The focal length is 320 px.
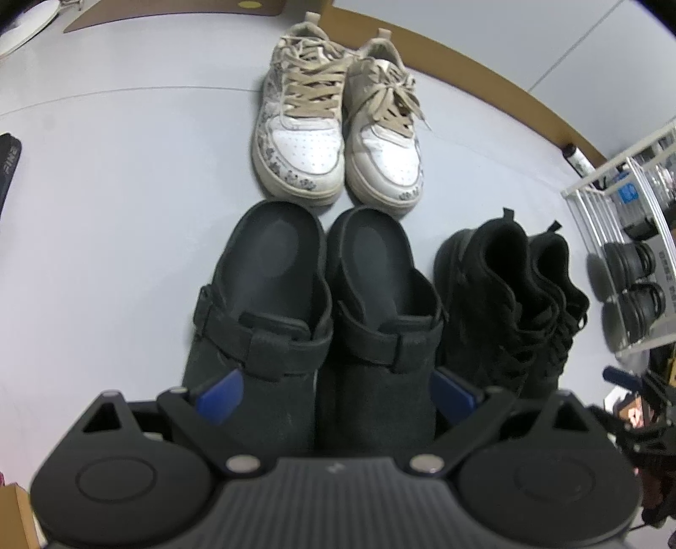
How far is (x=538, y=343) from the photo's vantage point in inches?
10.43

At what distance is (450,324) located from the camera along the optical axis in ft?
1.037

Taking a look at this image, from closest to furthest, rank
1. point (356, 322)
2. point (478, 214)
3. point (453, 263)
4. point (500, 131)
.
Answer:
point (356, 322) < point (453, 263) < point (478, 214) < point (500, 131)

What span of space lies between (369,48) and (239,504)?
509 millimetres

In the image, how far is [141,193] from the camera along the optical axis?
290 mm

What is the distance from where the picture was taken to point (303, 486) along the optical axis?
0.054 metres

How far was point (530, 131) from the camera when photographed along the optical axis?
0.640 meters

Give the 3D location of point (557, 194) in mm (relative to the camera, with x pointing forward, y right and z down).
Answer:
(583, 526, -252)

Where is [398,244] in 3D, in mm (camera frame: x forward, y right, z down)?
(335, 67, -61)

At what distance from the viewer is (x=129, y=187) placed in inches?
11.29

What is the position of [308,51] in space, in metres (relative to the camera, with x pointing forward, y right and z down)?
(0.299, -0.035, -0.310)

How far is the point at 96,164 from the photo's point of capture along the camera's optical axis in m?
0.278

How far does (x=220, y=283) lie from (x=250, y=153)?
0.689ft

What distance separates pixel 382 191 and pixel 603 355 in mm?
601

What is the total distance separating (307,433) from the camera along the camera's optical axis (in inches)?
8.90

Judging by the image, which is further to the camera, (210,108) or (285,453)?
(210,108)

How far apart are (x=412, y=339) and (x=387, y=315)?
8.9cm

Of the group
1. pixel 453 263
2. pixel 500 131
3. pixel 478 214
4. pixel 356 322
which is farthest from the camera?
pixel 500 131

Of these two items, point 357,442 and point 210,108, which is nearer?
point 357,442

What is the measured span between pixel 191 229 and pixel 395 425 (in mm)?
272

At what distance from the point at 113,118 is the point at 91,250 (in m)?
0.209

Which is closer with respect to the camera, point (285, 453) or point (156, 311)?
point (285, 453)

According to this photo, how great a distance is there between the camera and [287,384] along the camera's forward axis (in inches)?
8.19
